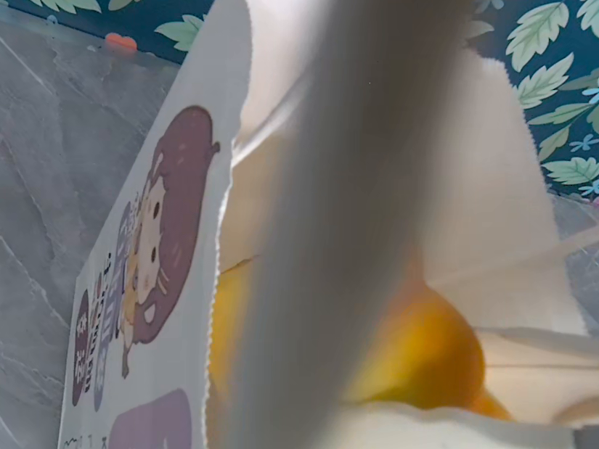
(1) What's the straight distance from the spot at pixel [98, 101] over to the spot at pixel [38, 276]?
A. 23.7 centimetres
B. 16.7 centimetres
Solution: B.
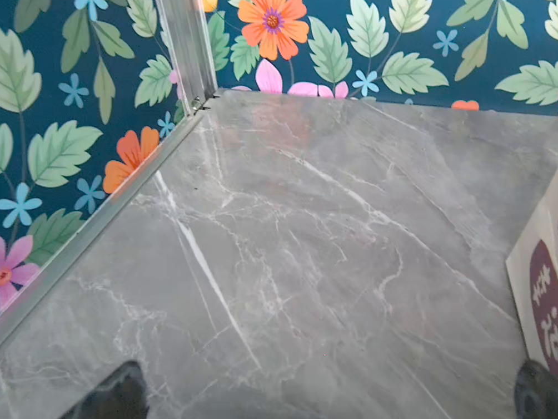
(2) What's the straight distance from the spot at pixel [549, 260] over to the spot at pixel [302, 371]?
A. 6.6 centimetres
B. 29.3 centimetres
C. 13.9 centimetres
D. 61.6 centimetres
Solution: C.
